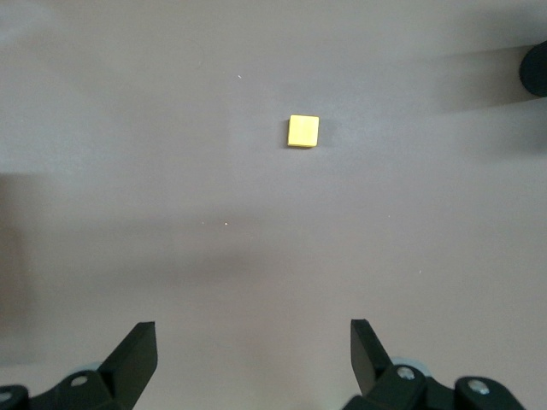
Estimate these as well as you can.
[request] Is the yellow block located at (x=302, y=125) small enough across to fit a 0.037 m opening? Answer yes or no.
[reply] No
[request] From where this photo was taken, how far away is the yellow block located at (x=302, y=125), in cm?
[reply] Roughly 57.2 cm from the viewpoint.
